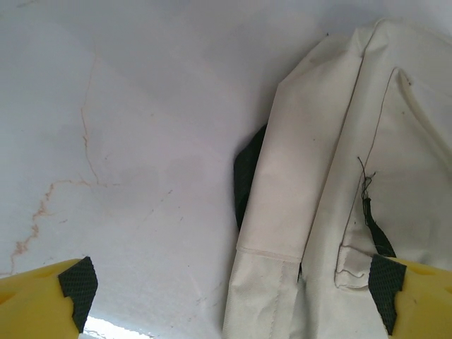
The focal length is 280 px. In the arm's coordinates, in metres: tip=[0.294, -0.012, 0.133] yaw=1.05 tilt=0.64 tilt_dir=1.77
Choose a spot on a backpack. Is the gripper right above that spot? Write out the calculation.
Backpack: pixel (367, 141)
Where the gripper would land: (151, 210)
Error right in the image ≈ 0.151 m
Error up in the image ≈ 0.046 m
Image right, in the arm's axes = (cos(yaw), sin(yaw)) = (cos(1.05), sin(1.05)) = (0.498, 0.867)
Image up, in the arm's axes = (-sin(yaw), cos(yaw)) = (-0.867, 0.498)
Move = error right · image right + error up · image up = 0.151 · (0.498, 0.867) + 0.046 · (-0.867, 0.498) = (0.035, 0.154) m
Target = tip + move = (0.294, -0.012) + (0.035, 0.154) = (0.329, 0.142) m
Distance to move = √(0.035² + 0.154²) = 0.158 m
Lined up (within 0.02 m)? 0.158 ≥ 0.02, so no
